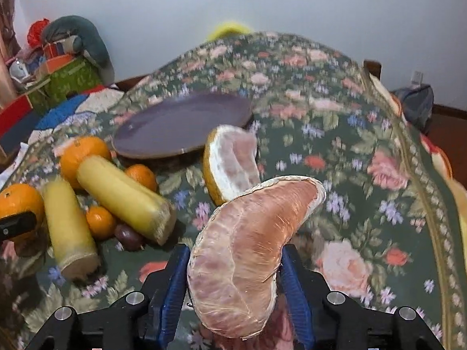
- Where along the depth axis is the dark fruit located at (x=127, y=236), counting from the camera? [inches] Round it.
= 7
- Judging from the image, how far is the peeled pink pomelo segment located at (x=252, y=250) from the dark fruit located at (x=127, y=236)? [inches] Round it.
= 5
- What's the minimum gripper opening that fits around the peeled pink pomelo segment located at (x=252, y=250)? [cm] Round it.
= 4
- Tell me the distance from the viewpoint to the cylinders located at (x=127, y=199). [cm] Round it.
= 18
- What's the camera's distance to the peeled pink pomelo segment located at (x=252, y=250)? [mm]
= 102
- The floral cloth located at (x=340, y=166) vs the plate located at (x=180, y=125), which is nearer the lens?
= floral cloth
